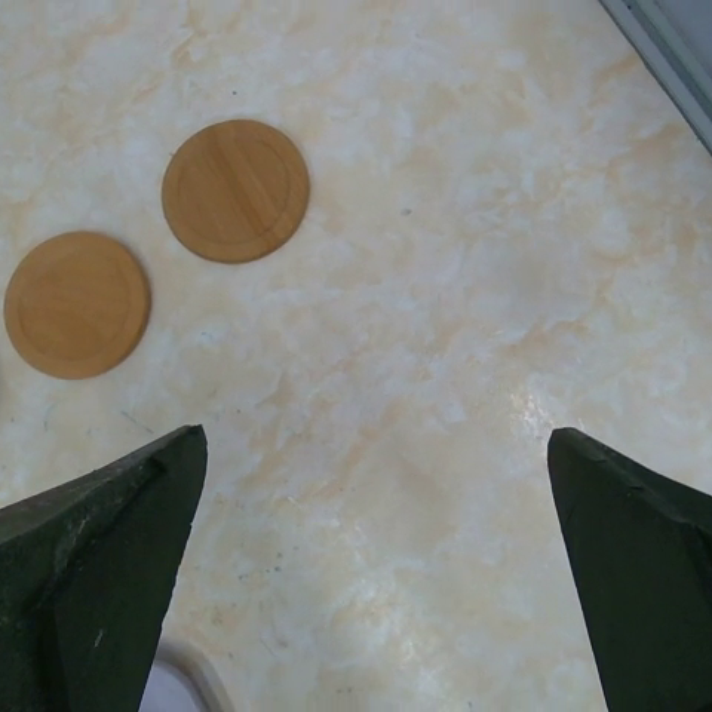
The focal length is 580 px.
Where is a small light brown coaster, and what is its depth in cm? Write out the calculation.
Pixel: (235, 192)
Endpoints: (162, 191), (309, 191)
Size in the image = 309 - 162 = 147 px
Actual size ≈ 9.1 cm
Depth = focal length · actual size / size in the image = 580 · 9.1 / 147 = 35.9 cm
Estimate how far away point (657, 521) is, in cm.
9.2
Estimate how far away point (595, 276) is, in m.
0.33
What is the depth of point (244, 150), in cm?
35.0
